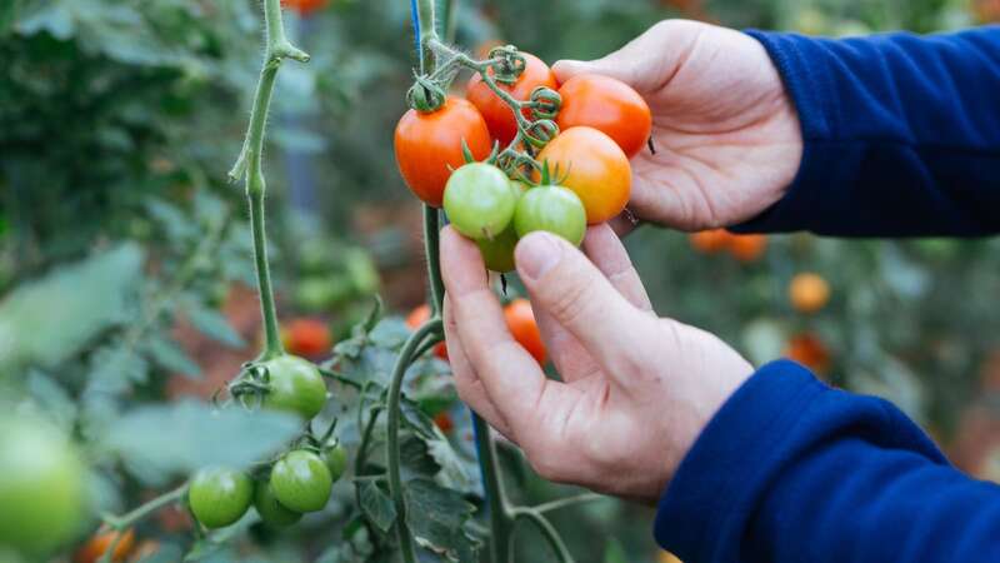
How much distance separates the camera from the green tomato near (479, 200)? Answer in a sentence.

The green tomato near (479, 200) lies at roughly 25.8 inches from the camera.

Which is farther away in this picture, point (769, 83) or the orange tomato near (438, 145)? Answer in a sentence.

Of point (769, 83) and the orange tomato near (438, 145), the one with the larger depth is point (769, 83).

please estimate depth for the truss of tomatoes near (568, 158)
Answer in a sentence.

The estimated depth of the truss of tomatoes near (568, 158) from the camera is 26.8 inches.

